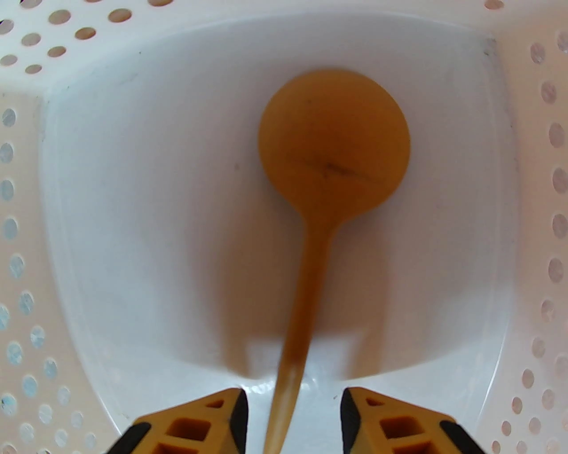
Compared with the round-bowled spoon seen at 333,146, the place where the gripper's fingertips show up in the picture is lower.
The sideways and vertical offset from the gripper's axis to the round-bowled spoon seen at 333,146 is 1.0cm right and 7.3cm up.
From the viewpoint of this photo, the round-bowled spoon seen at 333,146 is 7.6cm away.
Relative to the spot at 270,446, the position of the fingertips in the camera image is higher.
